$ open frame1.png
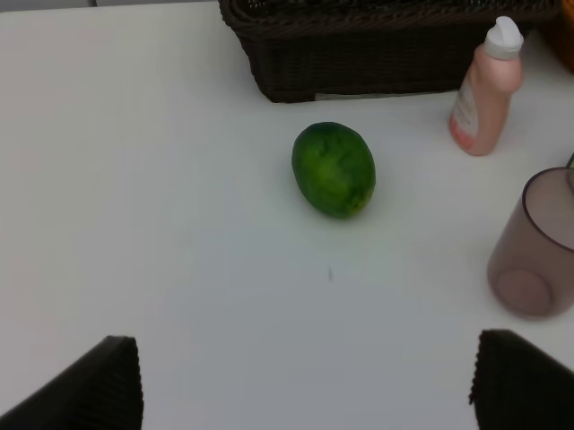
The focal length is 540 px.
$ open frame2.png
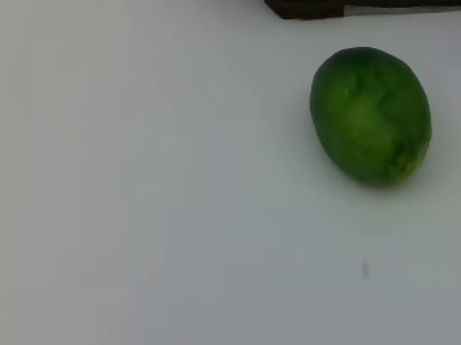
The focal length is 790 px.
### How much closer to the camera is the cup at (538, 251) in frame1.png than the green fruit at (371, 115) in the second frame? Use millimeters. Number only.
85

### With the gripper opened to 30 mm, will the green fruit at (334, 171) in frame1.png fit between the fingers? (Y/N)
N

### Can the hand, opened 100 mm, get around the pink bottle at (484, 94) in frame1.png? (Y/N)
Y

